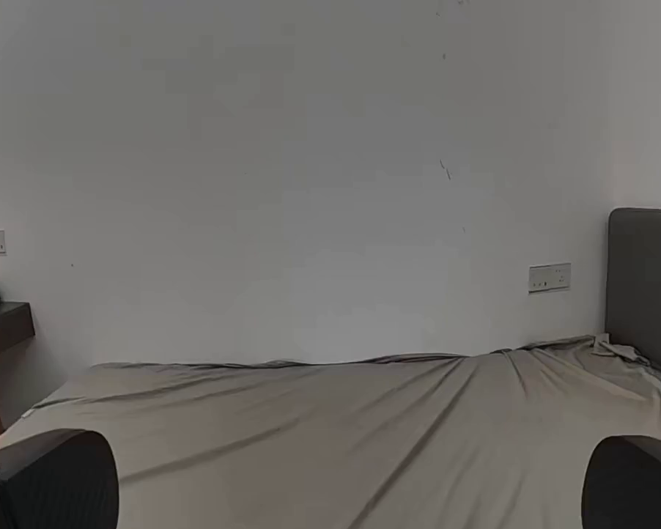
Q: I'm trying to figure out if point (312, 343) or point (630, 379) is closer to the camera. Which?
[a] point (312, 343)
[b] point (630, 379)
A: b
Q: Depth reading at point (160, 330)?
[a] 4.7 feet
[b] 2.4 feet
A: a
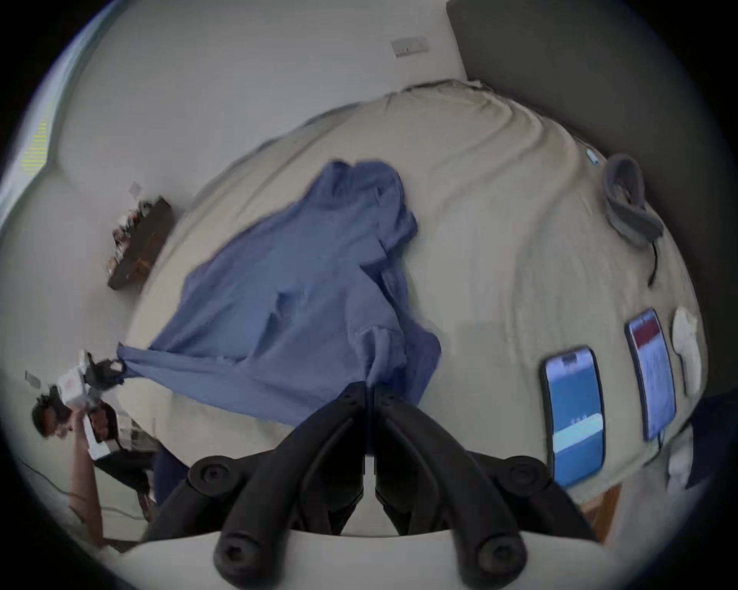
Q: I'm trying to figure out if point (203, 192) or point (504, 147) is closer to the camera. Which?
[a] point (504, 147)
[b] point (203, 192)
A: a
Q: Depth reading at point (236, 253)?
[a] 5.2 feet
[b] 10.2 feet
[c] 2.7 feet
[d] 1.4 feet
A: d
